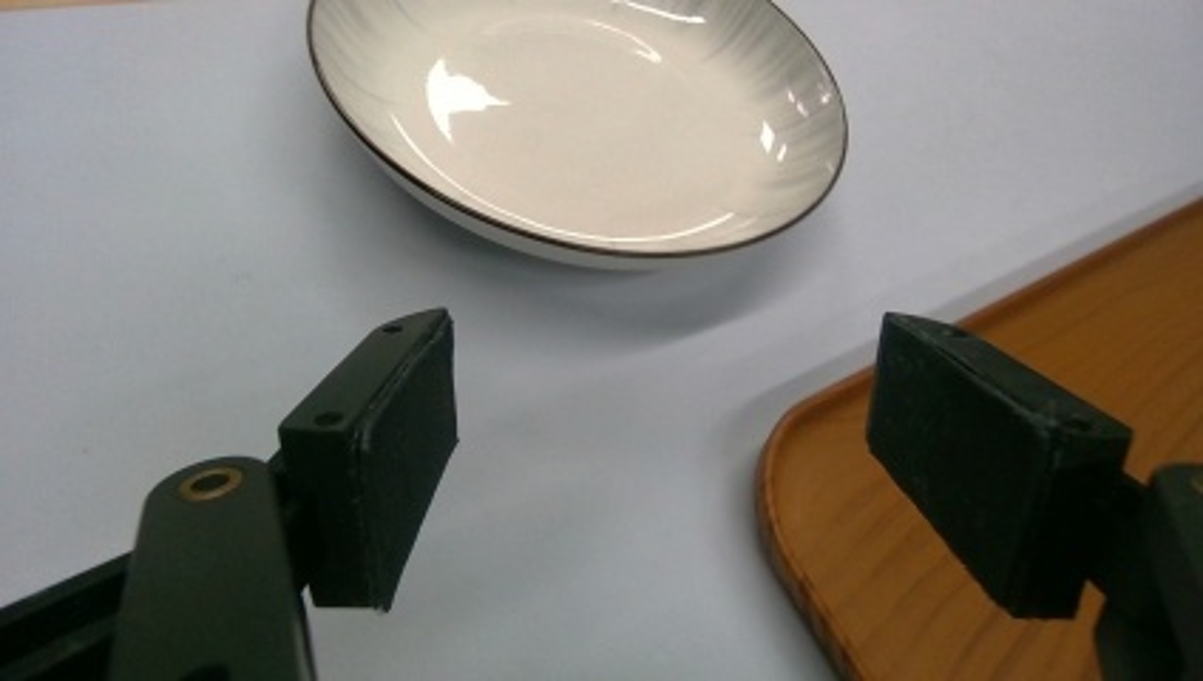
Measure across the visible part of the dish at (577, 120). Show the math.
Actual size ≈ 16.0 cm
Edge pixels: (358, 134), (846, 134)
Size in the image = 846 − 358 = 488 px
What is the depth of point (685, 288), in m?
0.201
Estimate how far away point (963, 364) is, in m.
0.083
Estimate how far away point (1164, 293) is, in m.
0.253
